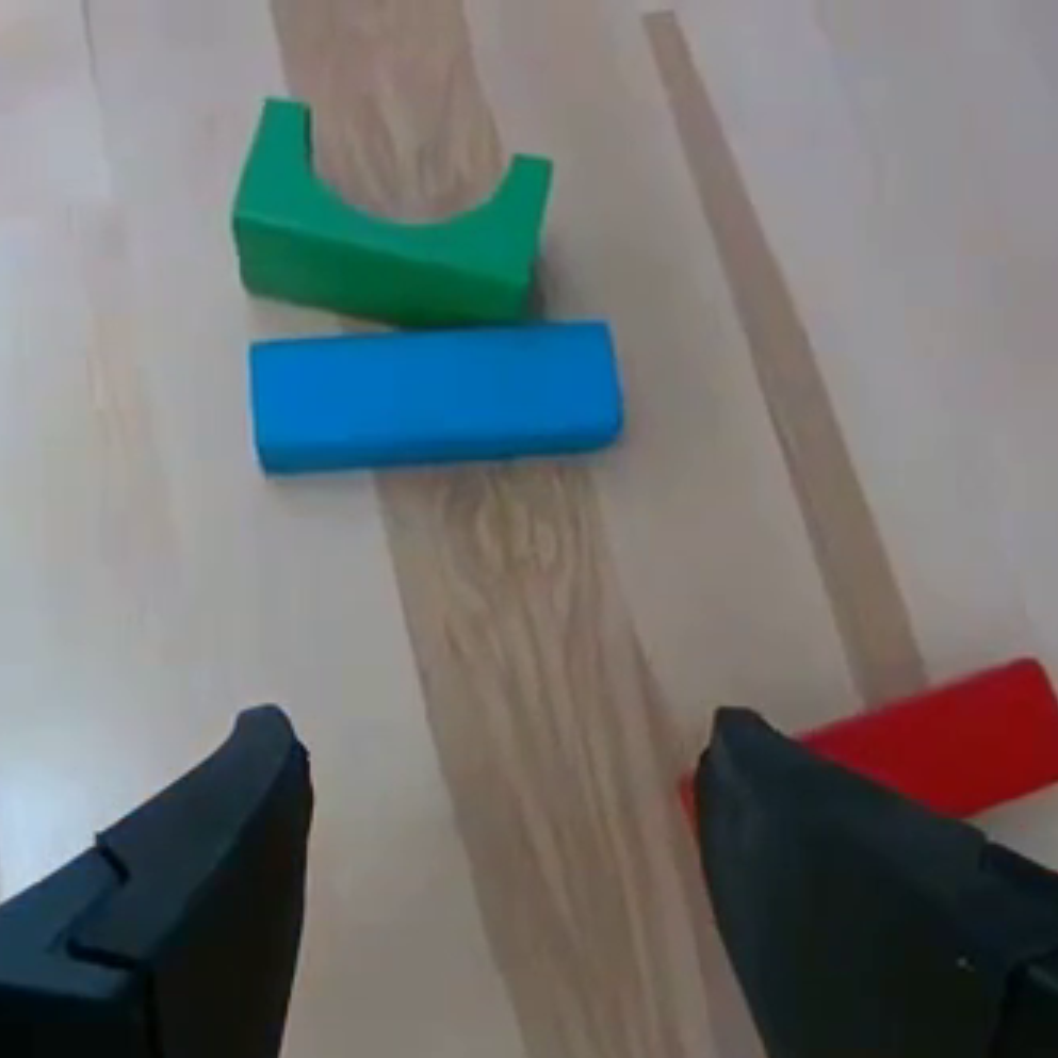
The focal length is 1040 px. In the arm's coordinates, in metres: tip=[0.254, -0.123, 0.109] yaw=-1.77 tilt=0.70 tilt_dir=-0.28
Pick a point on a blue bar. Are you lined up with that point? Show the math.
Blue bar: pixel (433, 391)
Spot straight below the gripper: (426, 856)
Offset right in the picture ≈ 0.000 m
Offset up in the picture ≈ 0.089 m
Picture right, in the arm's axes = (cos(yaw), sin(yaw)) = (cos(-1.77), sin(-1.77)) = (-0.198, -0.980)
Picture up, in the arm's axes = (-sin(yaw), cos(yaw)) = (0.980, -0.198)
Move = offset right × picture right + offset up × picture up = 0.000 × (-0.198, -0.980) + 0.089 × (0.980, -0.198) = (0.087, -0.018) m
Goal = tip + move = (0.254, -0.123) + (0.087, -0.018) = (0.341, -0.141) m
Length of the move = √(0.087² + (-0.018)²) = 0.089 m
Lined up (within 0.02 m)? 0.089 ≥ 0.02, so no
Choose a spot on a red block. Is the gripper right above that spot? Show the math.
Red block: pixel (938, 736)
Spot straight below the gripper: (426, 856)
Offset right in the picture ≈ 0.099 m
Offset up in the picture ≈ 0.021 m
Picture right, in the arm's axes = (cos(yaw), sin(yaw)) = (cos(-1.77), sin(-1.77)) = (-0.198, -0.980)
Picture up, in the arm's axes = (-sin(yaw), cos(yaw)) = (0.980, -0.198)
Move = offset right × picture right + offset up × picture up = 0.099 × (-0.198, -0.980) + 0.021 × (0.980, -0.198) = (0.001, -0.101) m
Goal = tip + move = (0.254, -0.123) + (0.001, -0.101) = (0.255, -0.224) m
Length of the move = √(0.001² + (-0.101)²) = 0.101 m
Lined up (within 0.02 m)? 0.101 ≥ 0.02, so no
